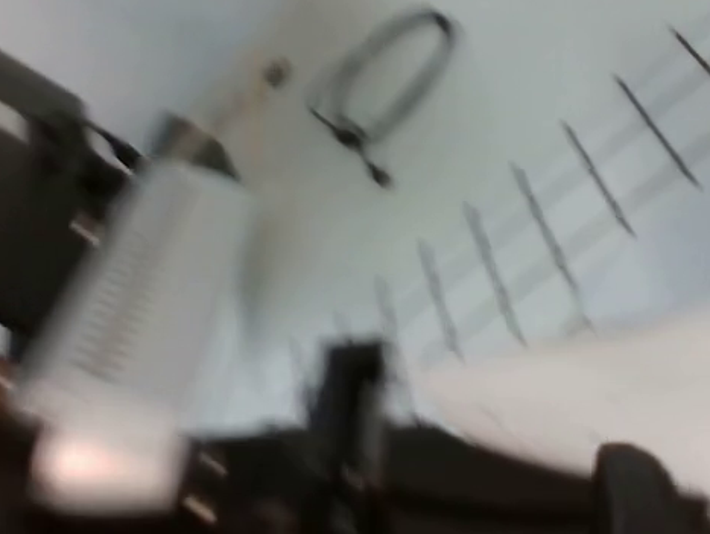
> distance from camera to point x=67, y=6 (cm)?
That's 100.7 centimetres.
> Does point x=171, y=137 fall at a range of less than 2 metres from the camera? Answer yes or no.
Yes
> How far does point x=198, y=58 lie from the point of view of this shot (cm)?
Around 107.0 centimetres.
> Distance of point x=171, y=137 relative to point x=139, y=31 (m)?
0.193 metres
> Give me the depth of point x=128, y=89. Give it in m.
Around 1.084 metres.
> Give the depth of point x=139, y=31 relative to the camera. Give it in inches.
I'd estimate 40.9 inches.
